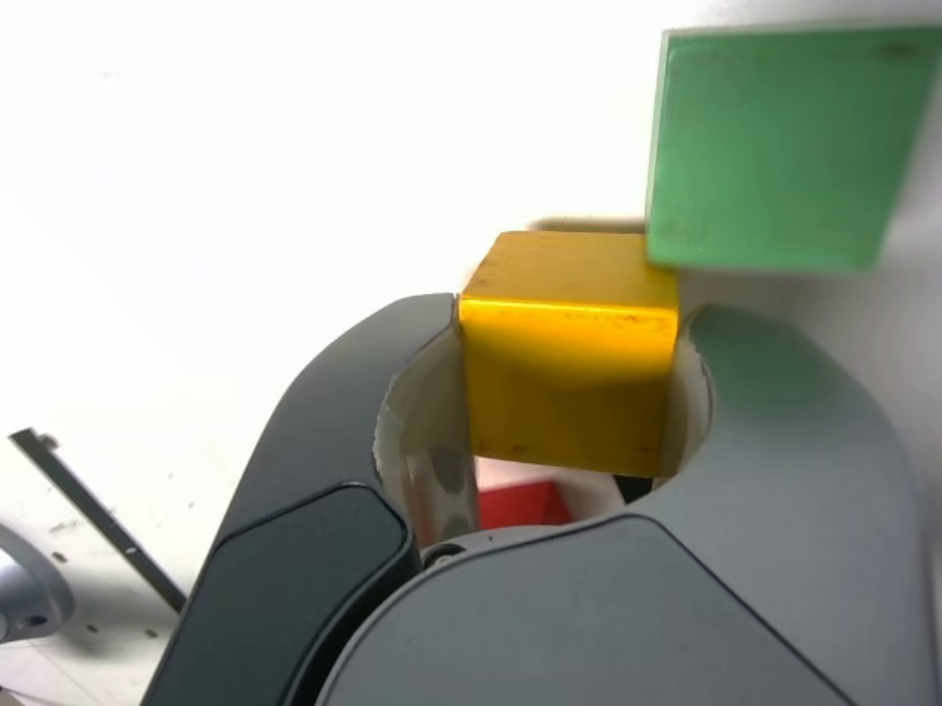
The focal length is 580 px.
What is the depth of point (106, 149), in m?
0.179
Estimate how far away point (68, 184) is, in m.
0.190
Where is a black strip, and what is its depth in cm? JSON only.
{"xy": [31, 444], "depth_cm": 27.5}
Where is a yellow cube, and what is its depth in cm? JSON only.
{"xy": [567, 315], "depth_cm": 10.4}
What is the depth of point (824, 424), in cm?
7.3
